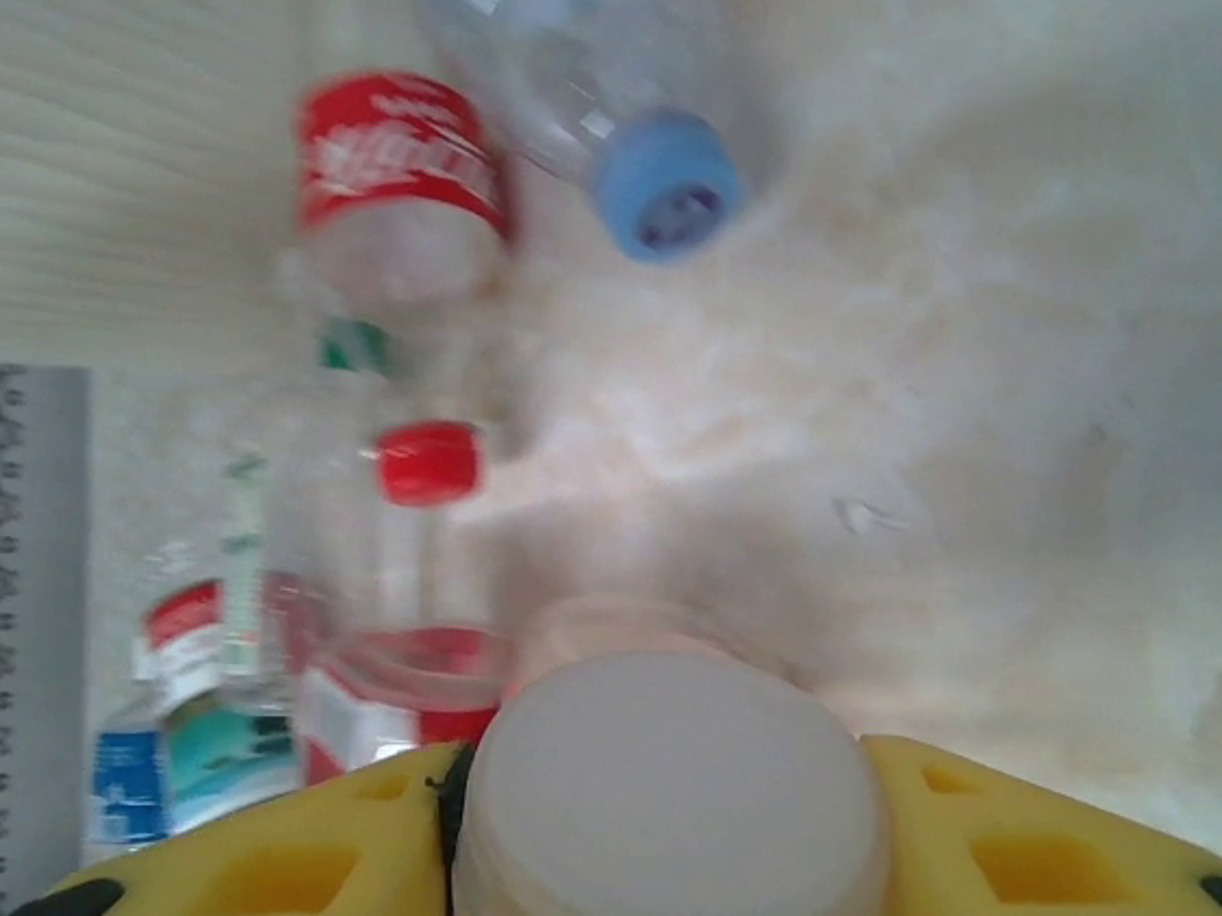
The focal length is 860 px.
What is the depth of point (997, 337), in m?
0.171
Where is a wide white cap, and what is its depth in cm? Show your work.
Location: (673, 815)
Endpoints: (465, 815), (884, 815)
Apparent size = 884 − 465 = 419 px
Physical size ≈ 3.7 cm
Distance from the camera = focal length × physical size ÷ apparent size = 860 × 3.7 ÷ 419 = 7.6 cm
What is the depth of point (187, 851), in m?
0.068
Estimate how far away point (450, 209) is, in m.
0.253
